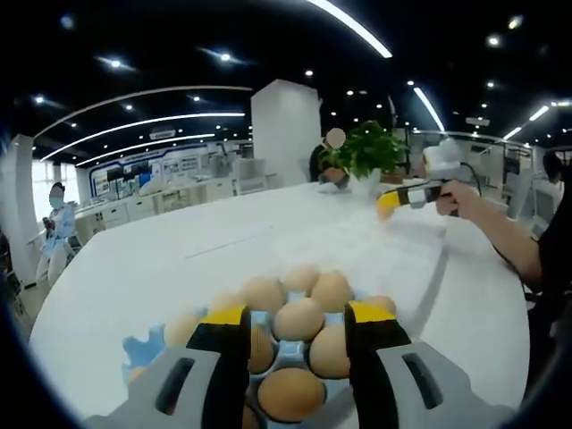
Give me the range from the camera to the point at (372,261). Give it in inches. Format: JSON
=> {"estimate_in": 9.7}
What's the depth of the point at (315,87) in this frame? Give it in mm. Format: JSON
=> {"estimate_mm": 3388}
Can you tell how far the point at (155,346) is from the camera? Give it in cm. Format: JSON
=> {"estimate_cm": 11.4}
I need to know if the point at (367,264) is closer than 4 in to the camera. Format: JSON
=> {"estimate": false}
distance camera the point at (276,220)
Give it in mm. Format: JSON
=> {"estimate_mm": 560}
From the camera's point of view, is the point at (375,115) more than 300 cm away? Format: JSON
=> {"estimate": true}
